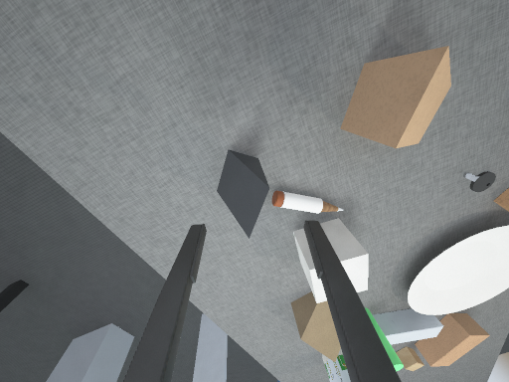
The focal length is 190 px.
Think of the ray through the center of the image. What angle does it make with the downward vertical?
28 deg
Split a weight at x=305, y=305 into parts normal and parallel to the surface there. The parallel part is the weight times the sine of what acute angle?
90 deg
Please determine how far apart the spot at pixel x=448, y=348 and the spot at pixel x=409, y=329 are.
14.2 centimeters
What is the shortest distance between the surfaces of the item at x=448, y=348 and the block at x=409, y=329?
6.0 centimeters
